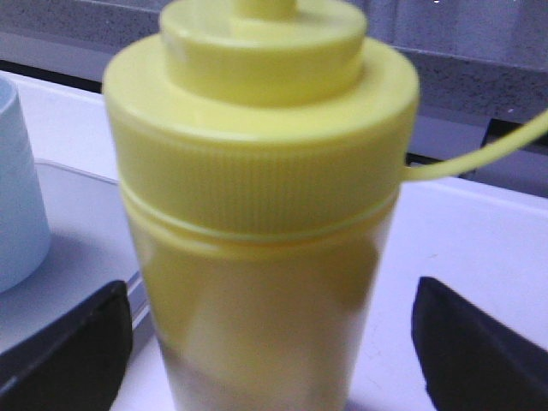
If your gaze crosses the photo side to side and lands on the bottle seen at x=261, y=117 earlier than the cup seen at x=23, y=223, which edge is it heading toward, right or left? Left.
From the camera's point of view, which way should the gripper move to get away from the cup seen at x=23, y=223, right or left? Right.
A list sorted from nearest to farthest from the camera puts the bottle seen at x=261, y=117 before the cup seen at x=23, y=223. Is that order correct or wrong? Correct.
